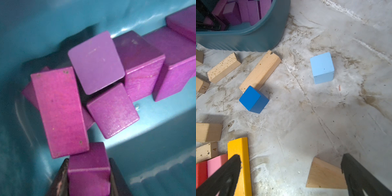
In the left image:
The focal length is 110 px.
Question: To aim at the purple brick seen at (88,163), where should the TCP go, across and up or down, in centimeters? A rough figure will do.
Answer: Left: 0cm, up: 2cm

